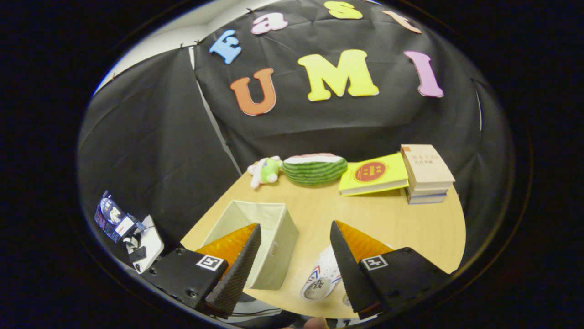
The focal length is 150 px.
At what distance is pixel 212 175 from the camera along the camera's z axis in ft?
3.661

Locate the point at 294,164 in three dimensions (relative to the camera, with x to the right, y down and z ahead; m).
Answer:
(-0.003, -0.030, 0.629)

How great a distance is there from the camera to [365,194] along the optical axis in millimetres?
548

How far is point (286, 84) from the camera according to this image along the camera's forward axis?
70.3 cm

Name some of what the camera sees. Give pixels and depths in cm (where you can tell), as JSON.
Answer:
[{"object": "glossy dark packet", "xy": [109, 217]}, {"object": "striped green cushion", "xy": [315, 169], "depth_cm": 59.3}, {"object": "flat yellow book", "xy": [374, 173], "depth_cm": 51.1}, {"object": "white shoe", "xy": [321, 276]}, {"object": "pale wooden tabletop", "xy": [410, 224], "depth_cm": 35.5}, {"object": "storage box", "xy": [269, 237]}]

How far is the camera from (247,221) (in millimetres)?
484

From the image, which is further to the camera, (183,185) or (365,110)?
(183,185)

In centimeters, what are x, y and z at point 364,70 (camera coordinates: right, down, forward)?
(33.4, -55.9, 50.9)

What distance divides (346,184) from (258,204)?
0.344 meters

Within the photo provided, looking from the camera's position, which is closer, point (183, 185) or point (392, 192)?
point (392, 192)

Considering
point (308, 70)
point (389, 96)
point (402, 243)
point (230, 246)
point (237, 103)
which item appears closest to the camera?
point (230, 246)

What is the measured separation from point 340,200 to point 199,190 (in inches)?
42.48

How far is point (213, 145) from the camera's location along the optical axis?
1076mm

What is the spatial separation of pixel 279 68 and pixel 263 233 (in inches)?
36.66

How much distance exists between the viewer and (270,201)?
0.646 metres

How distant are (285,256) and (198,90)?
136.0cm

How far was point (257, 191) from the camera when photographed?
0.741 m

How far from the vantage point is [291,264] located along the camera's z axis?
0.360 meters
